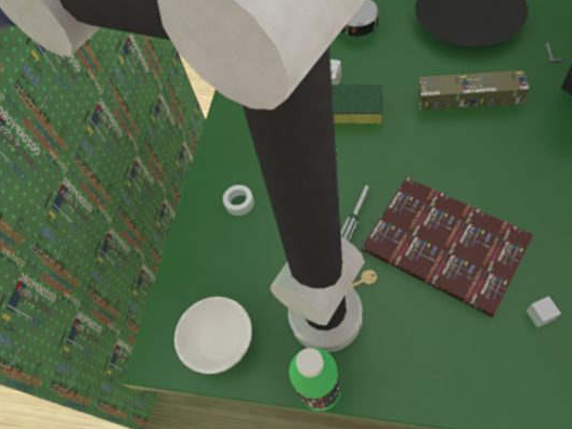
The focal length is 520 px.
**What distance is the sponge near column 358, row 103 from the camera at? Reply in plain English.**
The sponge near column 358, row 103 appears at a camera distance of 0.923 m.

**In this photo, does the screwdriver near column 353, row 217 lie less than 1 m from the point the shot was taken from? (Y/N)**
Y

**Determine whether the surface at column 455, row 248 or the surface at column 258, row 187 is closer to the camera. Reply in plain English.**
From the camera's viewpoint, the closer of the surface at column 455, row 248 and the surface at column 258, row 187 is the surface at column 455, row 248.

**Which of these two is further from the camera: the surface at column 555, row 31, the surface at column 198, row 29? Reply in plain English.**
Looking at the surface at column 555, row 31 and the surface at column 198, row 29, the one further back is the surface at column 555, row 31.

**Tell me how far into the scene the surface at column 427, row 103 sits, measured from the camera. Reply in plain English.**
From where the picture was taken, the surface at column 427, row 103 is about 0.921 m away.

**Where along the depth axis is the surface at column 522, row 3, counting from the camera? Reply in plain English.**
From the lens, the surface at column 522, row 3 is about 1.012 m away.

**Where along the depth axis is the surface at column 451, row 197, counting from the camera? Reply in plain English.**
The picture puts the surface at column 451, row 197 at a depth of 0.823 m.

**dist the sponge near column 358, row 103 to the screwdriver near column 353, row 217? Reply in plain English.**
As the crow flies, the sponge near column 358, row 103 to the screwdriver near column 353, row 217 is 0.227 m.

